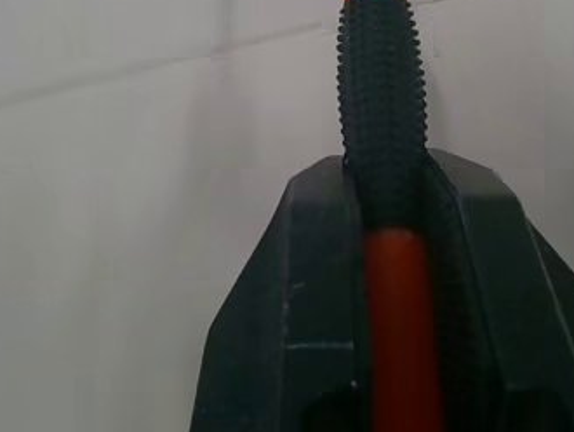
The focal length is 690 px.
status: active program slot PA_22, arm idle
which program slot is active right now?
PA_22
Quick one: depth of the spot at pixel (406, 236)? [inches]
3.2 in
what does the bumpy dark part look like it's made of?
rubber or soft plastic
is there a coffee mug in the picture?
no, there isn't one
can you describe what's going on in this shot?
two dark gripper jaws come up from the bottom, with an orange rod and a dark, bumpy piece between them. behind them is a plain, pale grey surface with a faint line running across it. the image is dim and a bit blurry.
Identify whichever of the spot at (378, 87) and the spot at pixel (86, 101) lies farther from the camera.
The spot at pixel (86, 101)
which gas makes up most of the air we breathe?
nitrogen
